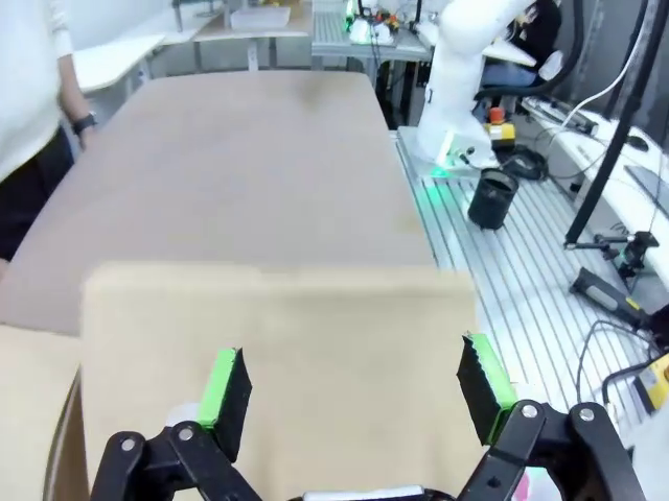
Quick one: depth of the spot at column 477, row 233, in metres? 0.717
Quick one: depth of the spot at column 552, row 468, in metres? 0.085
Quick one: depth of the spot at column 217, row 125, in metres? 0.677
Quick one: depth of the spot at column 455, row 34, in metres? 0.618
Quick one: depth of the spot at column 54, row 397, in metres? 0.219
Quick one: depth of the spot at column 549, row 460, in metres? 0.084
